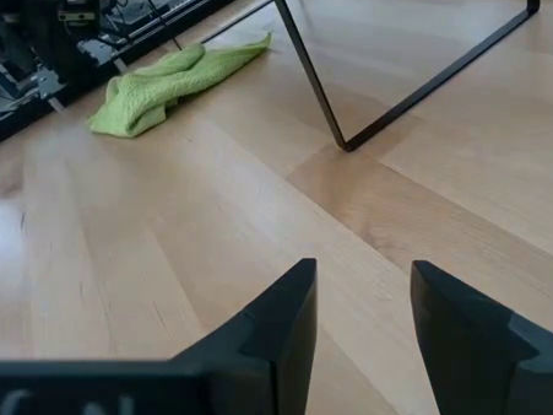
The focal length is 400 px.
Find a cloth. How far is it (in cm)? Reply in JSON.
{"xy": [168, 85], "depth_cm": 41.9}
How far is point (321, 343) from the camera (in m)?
0.180
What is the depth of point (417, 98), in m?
0.288
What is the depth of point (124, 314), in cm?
23.6
